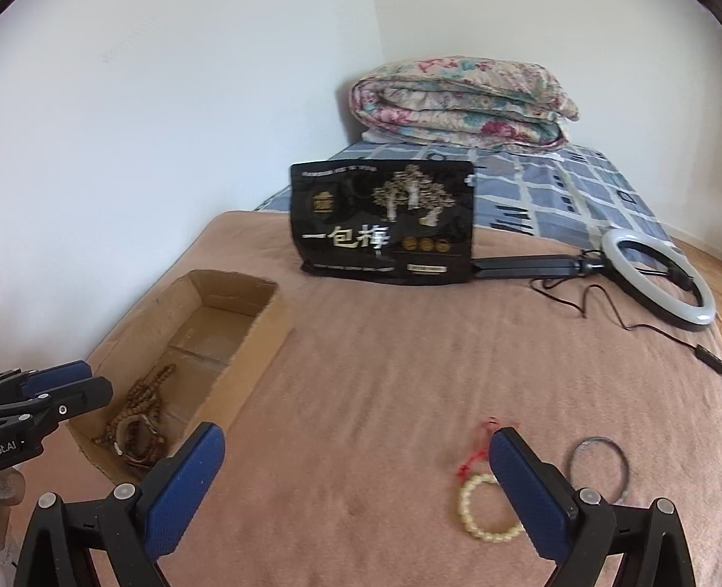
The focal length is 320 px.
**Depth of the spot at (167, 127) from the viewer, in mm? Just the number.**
463

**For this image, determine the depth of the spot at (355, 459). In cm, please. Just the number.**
23.8

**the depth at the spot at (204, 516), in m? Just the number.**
0.201

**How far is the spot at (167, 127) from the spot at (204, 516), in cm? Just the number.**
61.9

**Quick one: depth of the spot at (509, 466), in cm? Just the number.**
8.3

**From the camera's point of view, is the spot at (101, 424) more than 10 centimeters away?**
Yep.

